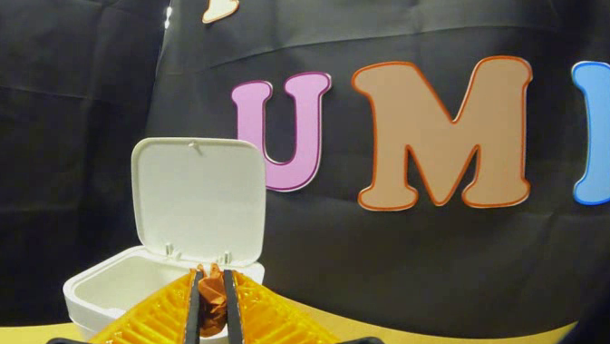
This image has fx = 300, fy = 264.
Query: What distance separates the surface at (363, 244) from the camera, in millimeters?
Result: About 580 millimeters from the camera.
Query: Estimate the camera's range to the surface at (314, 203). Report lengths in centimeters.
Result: It's 63.2 centimeters away.
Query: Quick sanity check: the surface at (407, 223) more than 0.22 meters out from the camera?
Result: yep
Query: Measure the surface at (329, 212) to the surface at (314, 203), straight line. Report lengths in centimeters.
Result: I'd say 4.1 centimeters.
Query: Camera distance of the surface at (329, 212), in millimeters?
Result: Close to 615 millimeters.
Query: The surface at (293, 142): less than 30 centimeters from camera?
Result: nope
